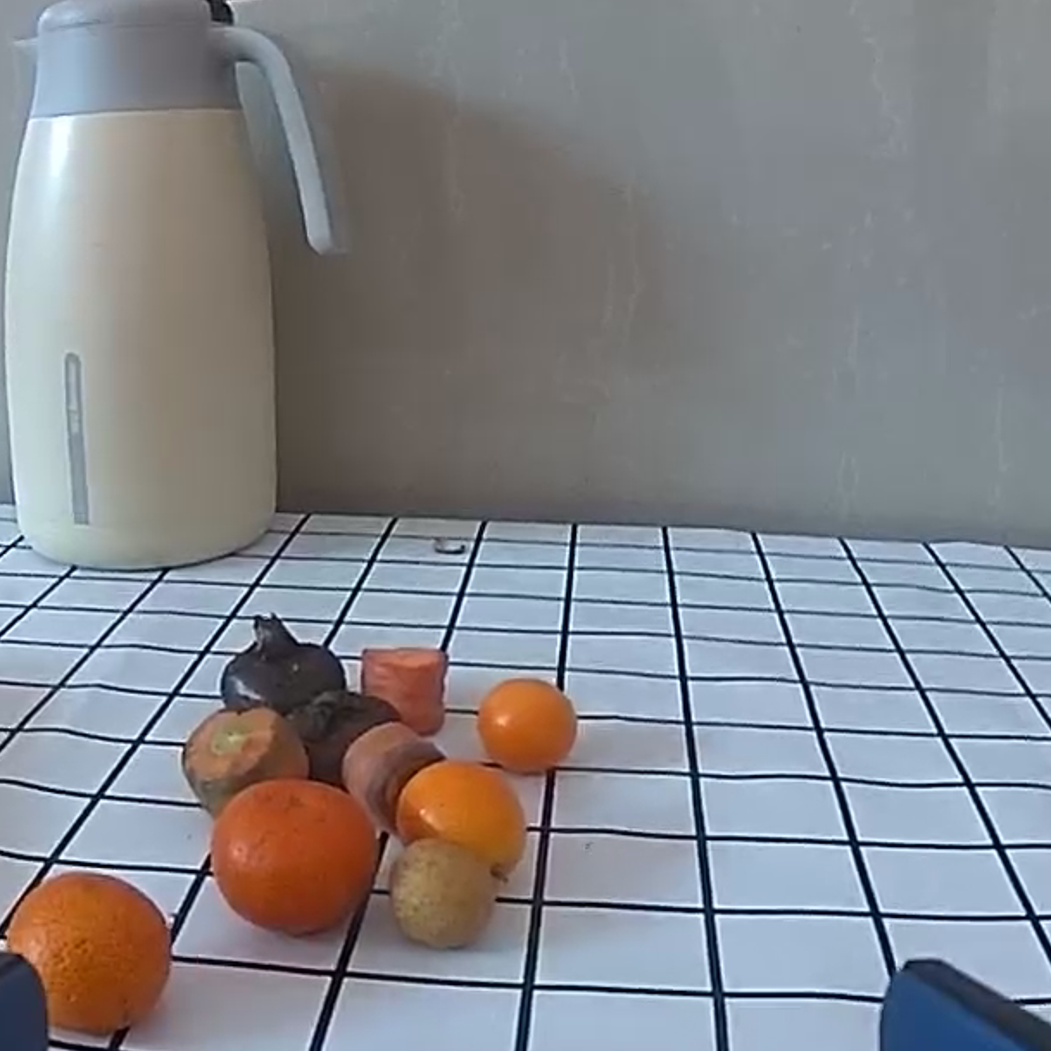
Question: The small yellow-brown round fruit: how wide? Use cm. Tell me briefly.
Answer: 2.7cm wide.

Question: Work out how far the larger orange mandarin at pixel (294, 853) is from the dark purple mangosteen at pixel (285, 675). Use cm. Answer in a sentence.
Answer: They're about 12.7cm apart.

Question: What distance is the grey wall panel from the camera at? Use cm. Tell me briefly.
Answer: 59.6cm.

Question: Looking at this photo, what's the depth of the small yellow-brown round fruit? Use cm. Tell me briefly.
Answer: Roughly 32.5cm from the viewpoint.

Question: What's the distance from my viewpoint to the larger orange mandarin? Use cm. Tell me briefly.
Answer: Roughly 32.7cm.

Question: what is distance of the dark purple mangosteen to the camera
Use cm. Tell me briefly.
Answer: Roughly 44.5cm from the viewpoint.

